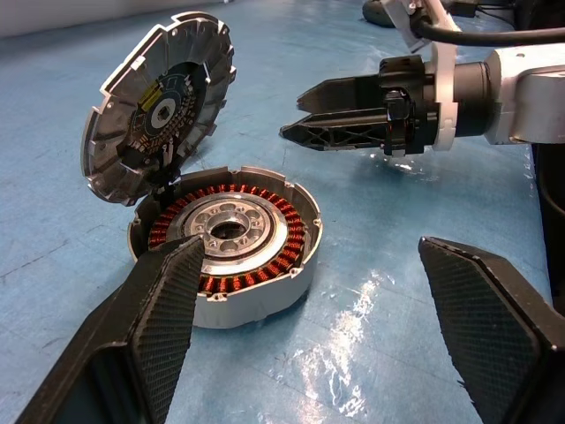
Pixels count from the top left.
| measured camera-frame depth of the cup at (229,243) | 16.5cm |
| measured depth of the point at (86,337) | 6.1cm |
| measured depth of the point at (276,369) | 14.5cm |
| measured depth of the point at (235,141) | 28.7cm |
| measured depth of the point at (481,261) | 7.8cm |
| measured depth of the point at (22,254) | 18.4cm |
